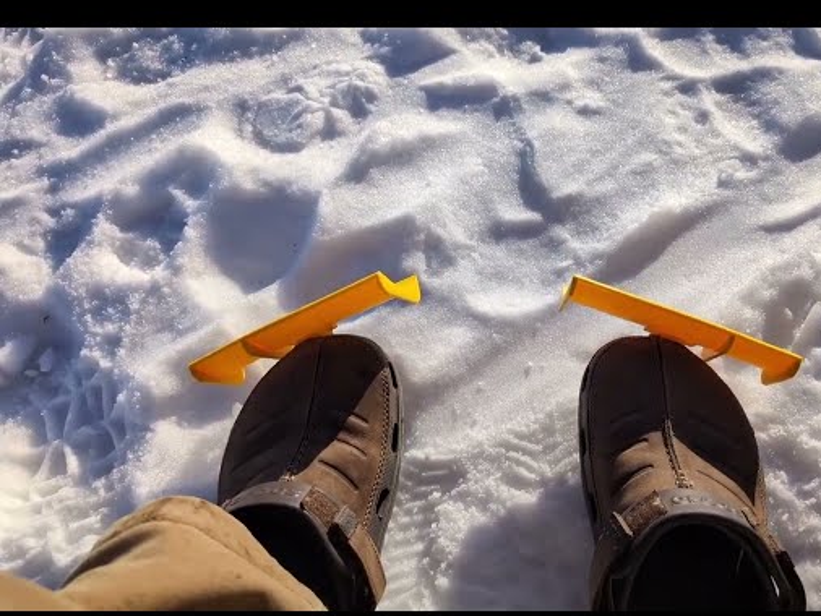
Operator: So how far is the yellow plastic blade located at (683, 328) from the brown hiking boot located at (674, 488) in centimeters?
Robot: I get 11.5cm.
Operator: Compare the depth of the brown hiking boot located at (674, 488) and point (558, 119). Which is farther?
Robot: It's point (558, 119).
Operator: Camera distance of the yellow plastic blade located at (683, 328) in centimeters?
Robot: That's 86.0cm.
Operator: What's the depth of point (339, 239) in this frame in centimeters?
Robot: Maybe 95.1cm.
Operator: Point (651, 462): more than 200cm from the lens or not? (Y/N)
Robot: N.
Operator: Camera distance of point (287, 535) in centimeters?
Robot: 79.7cm from the camera.
